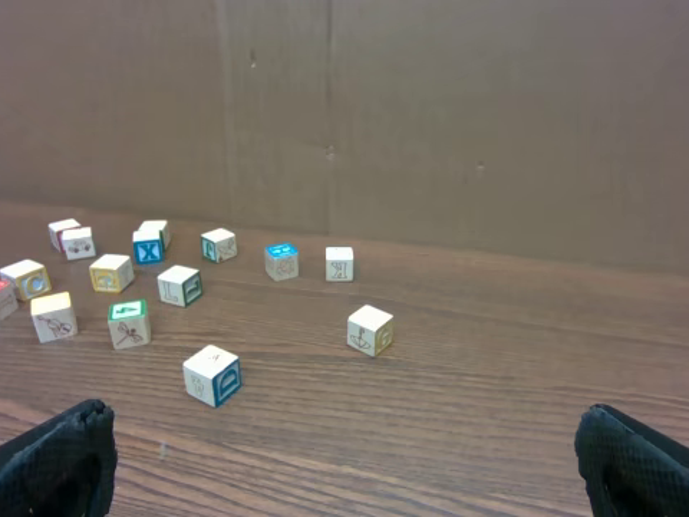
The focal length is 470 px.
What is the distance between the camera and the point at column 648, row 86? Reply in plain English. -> Depth: 497 mm.
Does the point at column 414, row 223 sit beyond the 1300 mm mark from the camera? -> no
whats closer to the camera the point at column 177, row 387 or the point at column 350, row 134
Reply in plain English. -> The point at column 177, row 387 is nearer the lens.
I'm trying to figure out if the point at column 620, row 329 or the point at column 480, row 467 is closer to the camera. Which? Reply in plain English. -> The point at column 480, row 467, by the look of it.
